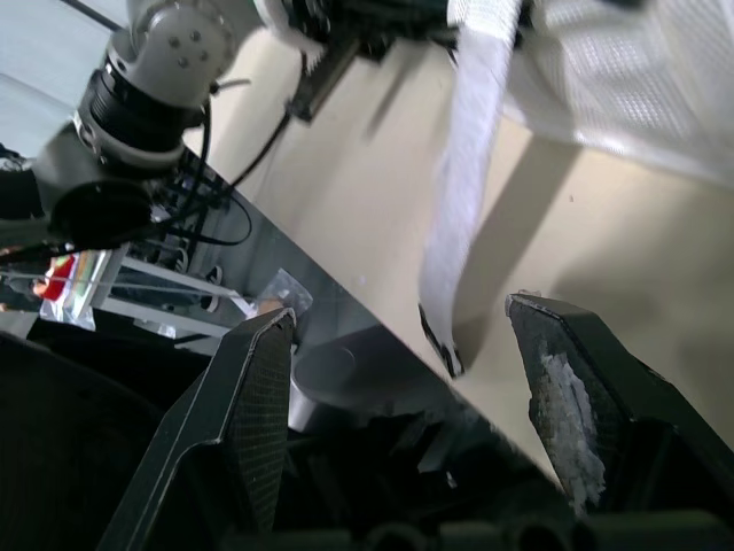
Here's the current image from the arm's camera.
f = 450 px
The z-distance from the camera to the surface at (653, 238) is one hundred thirteen millimetres.
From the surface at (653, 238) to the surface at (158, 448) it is one hundred nineteen millimetres.
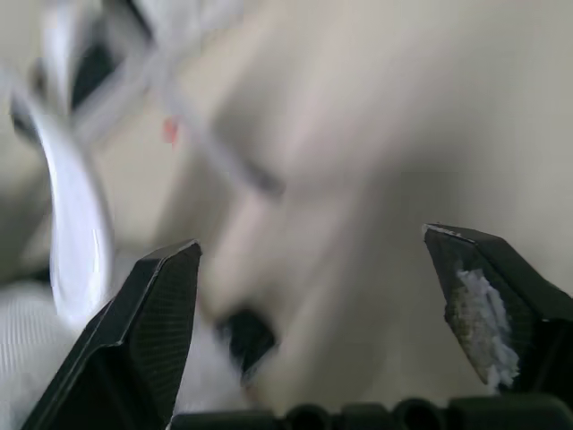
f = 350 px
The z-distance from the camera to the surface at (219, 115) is one hundred eighty-nine millimetres.
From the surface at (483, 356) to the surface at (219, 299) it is one hundred one millimetres.
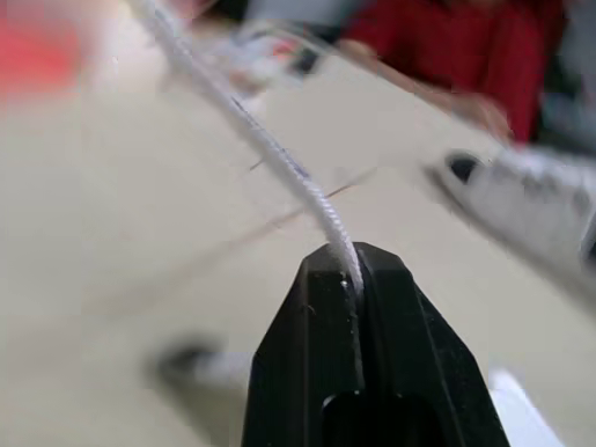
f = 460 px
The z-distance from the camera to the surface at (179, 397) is one hundred sixty-seven millimetres.
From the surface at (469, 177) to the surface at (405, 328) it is three hundred ninety-two millimetres.
